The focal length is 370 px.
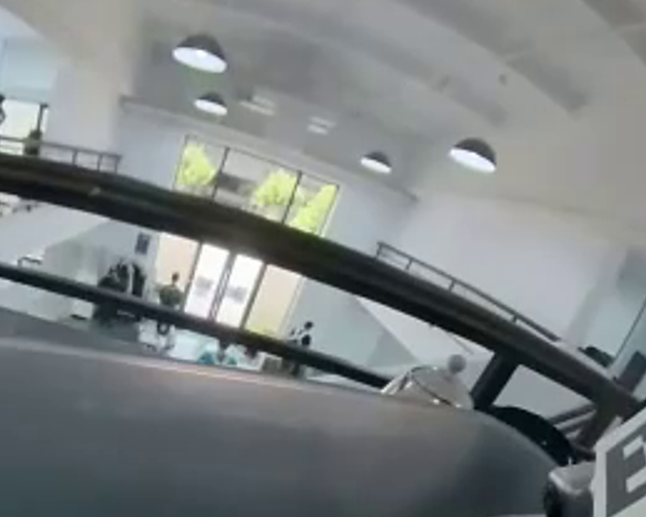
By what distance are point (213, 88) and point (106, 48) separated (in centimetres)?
188.2

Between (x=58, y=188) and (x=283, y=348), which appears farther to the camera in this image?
(x=283, y=348)

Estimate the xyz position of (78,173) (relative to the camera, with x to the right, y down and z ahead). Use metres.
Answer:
(-0.410, -0.176, 0.591)

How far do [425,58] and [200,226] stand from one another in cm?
531.9

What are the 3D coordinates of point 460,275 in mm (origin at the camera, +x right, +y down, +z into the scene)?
(2100, 207, 6143)

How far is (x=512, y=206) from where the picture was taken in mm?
5661

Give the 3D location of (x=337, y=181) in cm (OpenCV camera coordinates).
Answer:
(28.5, -138.0, 724.3)

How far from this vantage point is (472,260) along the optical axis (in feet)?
19.837

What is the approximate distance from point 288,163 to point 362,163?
1.293 m

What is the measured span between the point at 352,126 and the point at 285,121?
110.9 centimetres

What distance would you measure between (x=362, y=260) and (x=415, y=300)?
139mm

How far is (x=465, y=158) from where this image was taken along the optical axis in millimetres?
4548

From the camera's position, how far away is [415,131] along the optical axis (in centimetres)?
689.5

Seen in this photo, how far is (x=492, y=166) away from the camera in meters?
4.434

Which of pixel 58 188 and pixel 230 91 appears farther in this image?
pixel 230 91

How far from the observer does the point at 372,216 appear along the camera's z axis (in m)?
7.482

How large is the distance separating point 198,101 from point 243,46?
1.121 meters

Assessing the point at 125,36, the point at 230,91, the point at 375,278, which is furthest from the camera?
the point at 230,91

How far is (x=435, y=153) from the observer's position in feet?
23.377

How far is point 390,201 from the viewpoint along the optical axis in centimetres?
749.3

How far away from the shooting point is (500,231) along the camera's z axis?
226.58 inches

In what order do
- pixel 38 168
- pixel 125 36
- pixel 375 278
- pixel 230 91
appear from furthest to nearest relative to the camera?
pixel 230 91 > pixel 125 36 > pixel 375 278 > pixel 38 168

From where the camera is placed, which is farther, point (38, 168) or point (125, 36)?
point (125, 36)
